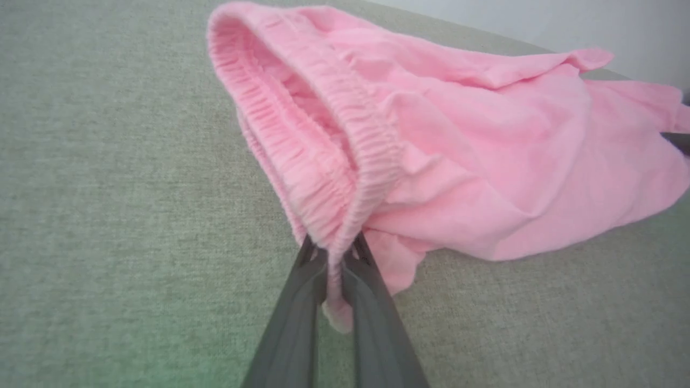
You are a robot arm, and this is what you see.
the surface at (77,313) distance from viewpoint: 3 in
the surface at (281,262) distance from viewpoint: 4 in
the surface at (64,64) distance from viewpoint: 5 in
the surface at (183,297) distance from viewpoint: 4 in
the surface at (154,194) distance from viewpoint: 4 in
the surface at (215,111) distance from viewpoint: 5 in
